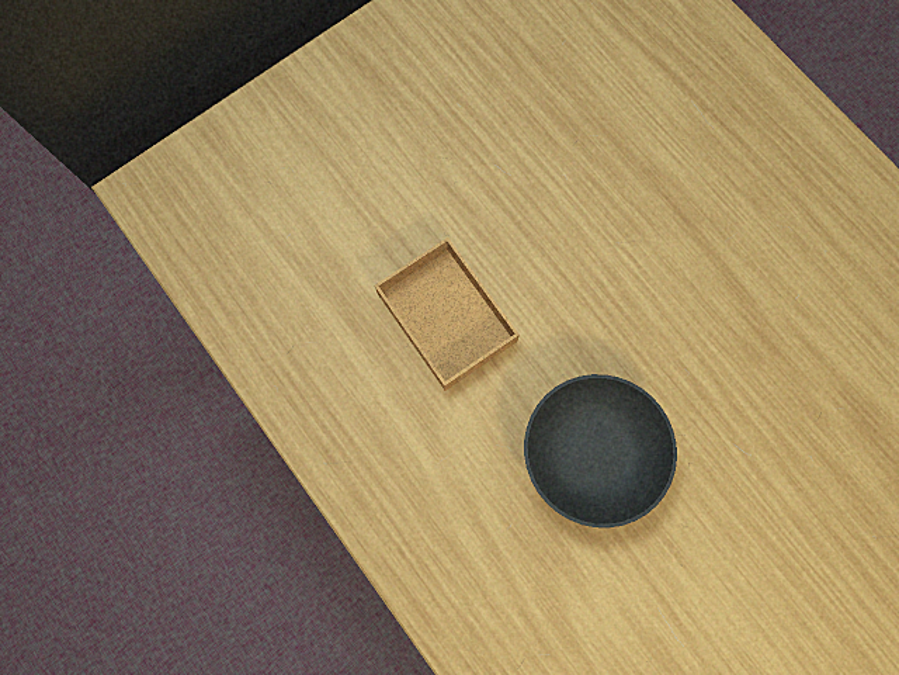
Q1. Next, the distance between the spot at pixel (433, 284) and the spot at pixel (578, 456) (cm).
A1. around 19 cm

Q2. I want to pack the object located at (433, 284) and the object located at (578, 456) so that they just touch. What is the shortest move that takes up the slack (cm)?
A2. around 5 cm

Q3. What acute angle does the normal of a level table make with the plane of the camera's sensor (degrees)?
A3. around 76°

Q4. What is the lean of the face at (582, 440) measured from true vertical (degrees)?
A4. around 90°

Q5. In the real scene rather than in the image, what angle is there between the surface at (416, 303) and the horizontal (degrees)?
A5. around 0°

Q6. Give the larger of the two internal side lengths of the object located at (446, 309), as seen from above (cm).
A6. around 10 cm

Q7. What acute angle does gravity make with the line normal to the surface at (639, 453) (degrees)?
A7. around 33°

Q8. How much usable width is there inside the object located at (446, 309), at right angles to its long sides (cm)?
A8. around 7 cm

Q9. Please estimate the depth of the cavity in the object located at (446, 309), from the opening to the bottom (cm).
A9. around 2 cm

